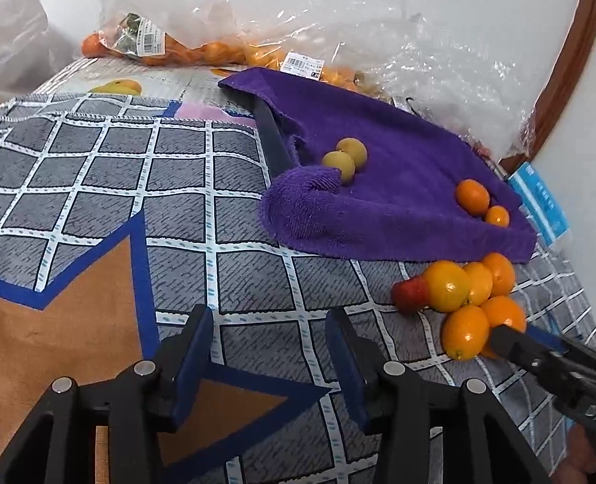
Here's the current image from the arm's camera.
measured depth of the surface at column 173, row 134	7.5 inches.
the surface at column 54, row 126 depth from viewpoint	5.9 inches.
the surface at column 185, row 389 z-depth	2.8 inches.
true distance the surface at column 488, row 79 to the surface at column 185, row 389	18.9 inches.
